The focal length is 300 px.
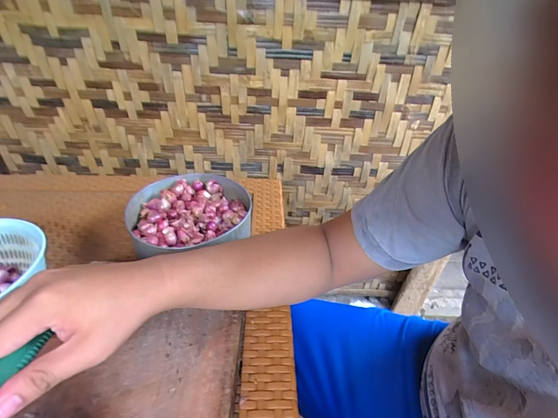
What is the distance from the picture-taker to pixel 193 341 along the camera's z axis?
33.7 centimetres

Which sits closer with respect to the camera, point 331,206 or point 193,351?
point 193,351

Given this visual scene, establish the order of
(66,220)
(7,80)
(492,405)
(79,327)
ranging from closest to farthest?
(79,327) → (492,405) → (66,220) → (7,80)

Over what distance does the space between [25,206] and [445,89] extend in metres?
0.93

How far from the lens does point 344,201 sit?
0.87m

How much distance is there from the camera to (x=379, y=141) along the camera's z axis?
763mm

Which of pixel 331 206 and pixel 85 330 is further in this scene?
pixel 331 206

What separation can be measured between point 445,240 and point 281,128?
0.51m

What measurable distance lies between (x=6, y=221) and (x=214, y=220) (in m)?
0.28

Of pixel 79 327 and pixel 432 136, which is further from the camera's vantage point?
pixel 432 136

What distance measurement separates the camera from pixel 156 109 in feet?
2.35

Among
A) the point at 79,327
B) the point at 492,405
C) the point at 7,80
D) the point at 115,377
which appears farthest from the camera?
the point at 7,80

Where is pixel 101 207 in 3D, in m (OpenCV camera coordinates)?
(-0.343, -0.002, 0.581)

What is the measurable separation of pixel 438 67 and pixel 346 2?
0.827 ft

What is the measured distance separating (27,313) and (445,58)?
2.677ft

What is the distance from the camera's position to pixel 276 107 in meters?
0.71

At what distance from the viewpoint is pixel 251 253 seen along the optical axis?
1.157ft

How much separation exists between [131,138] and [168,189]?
332 mm

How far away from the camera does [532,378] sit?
21.9 cm

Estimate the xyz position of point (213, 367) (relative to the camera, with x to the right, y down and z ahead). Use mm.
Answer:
(-68, 164, 311)

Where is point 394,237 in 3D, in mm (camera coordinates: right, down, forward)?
(133, 33, 346)

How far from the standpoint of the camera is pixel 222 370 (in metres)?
0.31

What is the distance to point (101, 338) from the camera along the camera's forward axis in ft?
0.77
